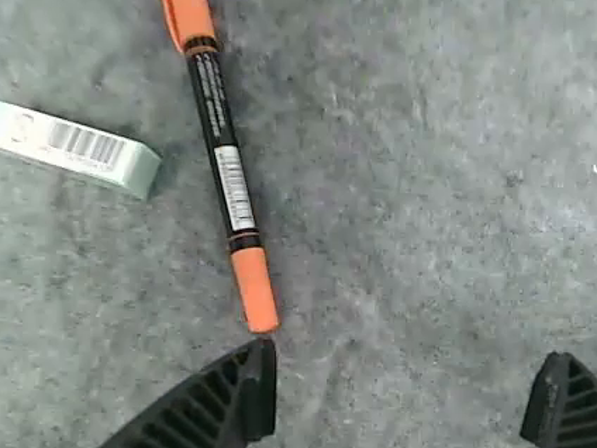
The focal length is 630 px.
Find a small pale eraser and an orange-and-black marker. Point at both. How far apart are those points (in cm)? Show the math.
Small pale eraser: at (69, 150), depth ≈ 20.7 cm
Orange-and-black marker: at (218, 157), depth ≈ 20.6 cm
Difference across the image ≈ 4.9 cm
Depth difference = 20.7 − 20.6 = 0.1 cm
Straight-line distance = √(difference across the image² + depth difference²) = √(4.9² + 0.1²) = 4.9 cm
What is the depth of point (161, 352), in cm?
20.5
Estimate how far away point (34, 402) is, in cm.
20.9
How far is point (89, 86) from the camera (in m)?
0.230
